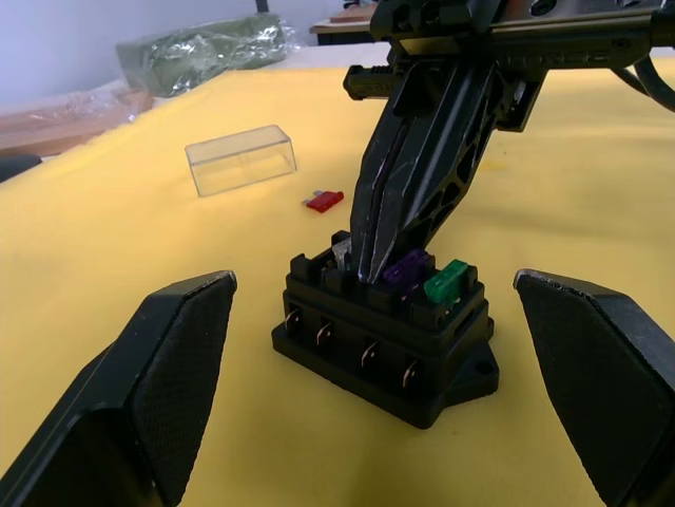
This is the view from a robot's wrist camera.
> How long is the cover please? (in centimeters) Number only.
7.3
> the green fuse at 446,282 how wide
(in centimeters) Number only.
1.0
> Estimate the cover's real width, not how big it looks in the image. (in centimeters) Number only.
3.6
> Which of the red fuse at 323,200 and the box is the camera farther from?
red fuse
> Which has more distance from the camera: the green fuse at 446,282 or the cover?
cover
